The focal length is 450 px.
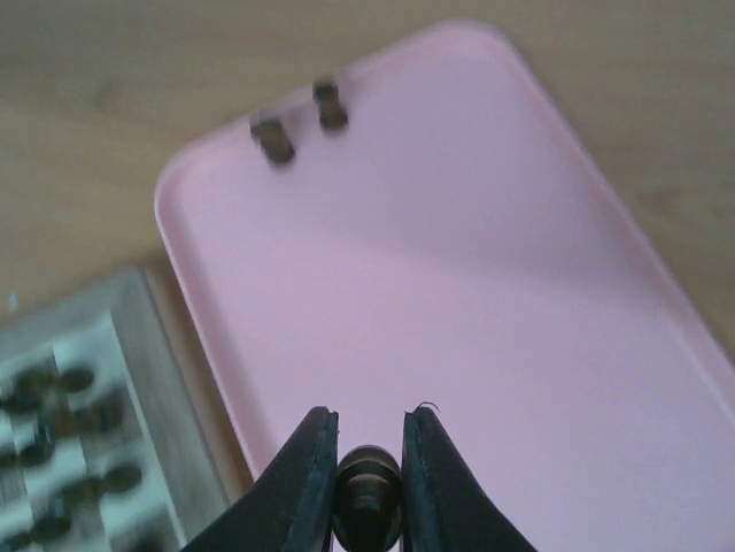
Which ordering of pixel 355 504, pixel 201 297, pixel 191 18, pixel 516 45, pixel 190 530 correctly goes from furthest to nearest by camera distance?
1. pixel 191 18
2. pixel 516 45
3. pixel 201 297
4. pixel 190 530
5. pixel 355 504

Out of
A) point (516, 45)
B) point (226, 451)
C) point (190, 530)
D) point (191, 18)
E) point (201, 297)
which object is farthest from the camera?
point (191, 18)

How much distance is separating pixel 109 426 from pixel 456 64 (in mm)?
269

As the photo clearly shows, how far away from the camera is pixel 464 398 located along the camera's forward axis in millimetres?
222

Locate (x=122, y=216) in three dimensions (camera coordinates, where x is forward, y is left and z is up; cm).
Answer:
(26.6, 14.6, 3.5)

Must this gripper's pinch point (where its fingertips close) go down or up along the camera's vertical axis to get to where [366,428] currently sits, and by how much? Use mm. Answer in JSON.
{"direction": "down", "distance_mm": 42}

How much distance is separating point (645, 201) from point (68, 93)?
1.174 ft

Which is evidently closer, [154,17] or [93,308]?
[93,308]

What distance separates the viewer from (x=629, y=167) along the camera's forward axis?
0.244 meters

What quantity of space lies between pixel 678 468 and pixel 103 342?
281 millimetres

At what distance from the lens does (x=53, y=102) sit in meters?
0.291

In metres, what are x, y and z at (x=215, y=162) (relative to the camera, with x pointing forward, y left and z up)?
(0.264, 0.090, 0.066)

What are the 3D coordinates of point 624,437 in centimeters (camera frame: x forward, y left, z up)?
(21.0, -12.1, -7.7)

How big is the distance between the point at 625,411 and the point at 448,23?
241mm

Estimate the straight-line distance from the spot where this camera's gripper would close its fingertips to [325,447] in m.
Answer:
0.025

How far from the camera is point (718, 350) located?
209 millimetres

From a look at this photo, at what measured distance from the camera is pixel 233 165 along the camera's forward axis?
0.264m

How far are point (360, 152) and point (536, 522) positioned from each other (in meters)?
0.209

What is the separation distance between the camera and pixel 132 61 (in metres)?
0.292

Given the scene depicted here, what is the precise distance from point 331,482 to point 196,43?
30.8 centimetres

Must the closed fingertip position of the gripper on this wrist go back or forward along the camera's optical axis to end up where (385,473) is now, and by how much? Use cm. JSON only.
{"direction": "back", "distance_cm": 1.7}

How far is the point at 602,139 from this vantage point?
0.249 metres

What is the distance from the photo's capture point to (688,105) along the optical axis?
0.249 meters

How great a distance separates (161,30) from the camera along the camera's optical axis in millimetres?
296

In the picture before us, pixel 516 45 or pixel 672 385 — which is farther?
pixel 516 45

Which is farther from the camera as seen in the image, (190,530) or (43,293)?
(43,293)

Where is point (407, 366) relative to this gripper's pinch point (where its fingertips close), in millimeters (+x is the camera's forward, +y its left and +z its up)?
(133, -19, -12)
